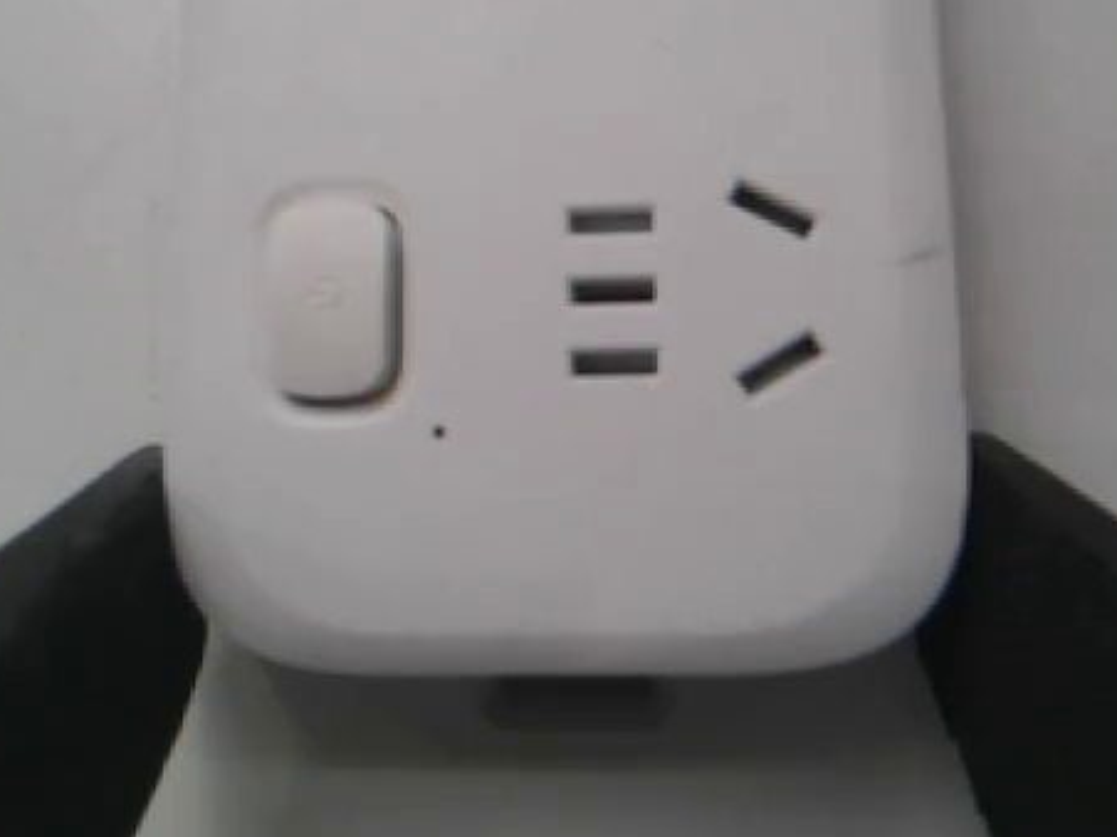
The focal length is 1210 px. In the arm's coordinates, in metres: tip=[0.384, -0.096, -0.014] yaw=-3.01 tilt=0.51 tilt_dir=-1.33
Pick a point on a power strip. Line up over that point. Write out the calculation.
Power strip: pixel (562, 322)
Going straight down, the gripper lands at: (571, 580)
Error right in the picture ≈ 0.000 m
Error up in the picture ≈ 0.022 m
Picture right, in the arm's axes = (cos(yaw), sin(yaw)) = (cos(-3.01), sin(-3.01)) = (-0.991, -0.131)
Picture up, in the arm's axes = (-sin(yaw), cos(yaw)) = (0.131, -0.991)
Move = error right · picture right + error up · picture up = 0.000 · (-0.991, -0.131) + 0.022 · (0.131, -0.991) = (0.003, -0.022) m
Target = tip + move = (0.384, -0.096) + (0.003, -0.022) = (0.387, -0.118) m
Length of the move = √(0.003² + (-0.022)²) = 0.022 m
Lined up before moving (within 0.02 m)? 0.022 ≥ 0.02, so no
